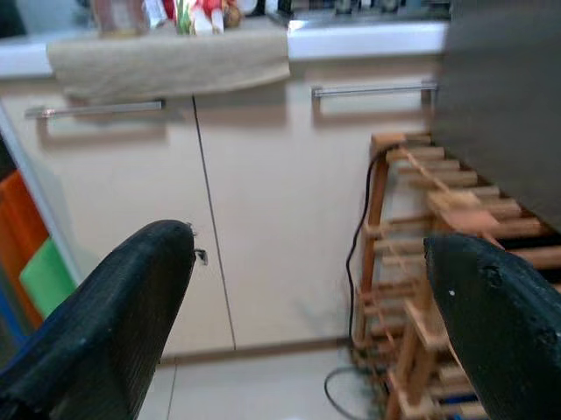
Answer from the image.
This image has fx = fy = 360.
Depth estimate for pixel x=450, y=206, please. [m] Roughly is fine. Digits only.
0.42

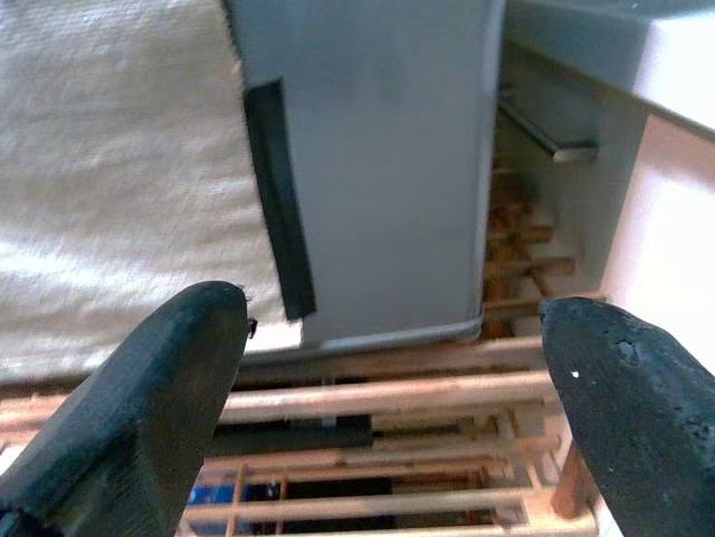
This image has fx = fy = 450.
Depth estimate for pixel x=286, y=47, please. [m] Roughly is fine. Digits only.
0.18

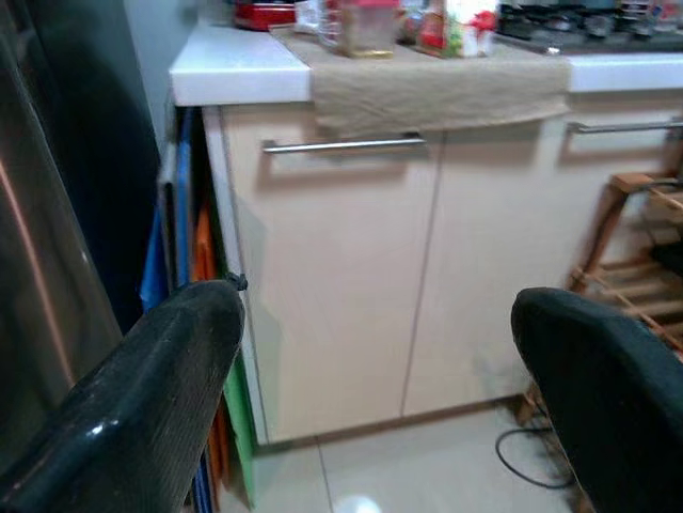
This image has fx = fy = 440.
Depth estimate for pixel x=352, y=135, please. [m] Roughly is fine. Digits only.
0.51

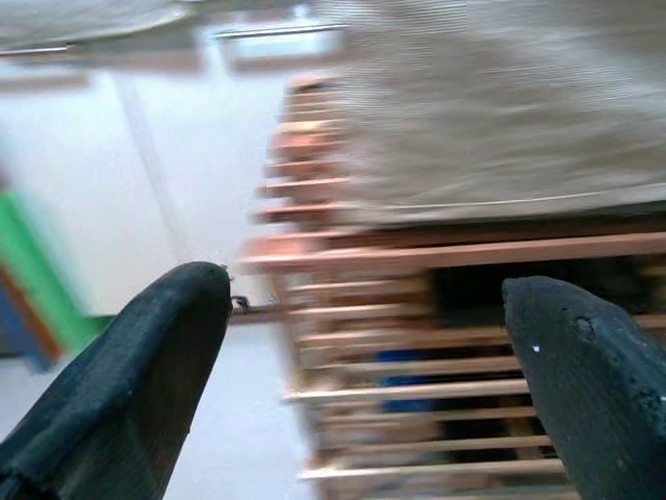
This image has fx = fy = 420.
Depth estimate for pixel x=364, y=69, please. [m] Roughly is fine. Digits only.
0.25

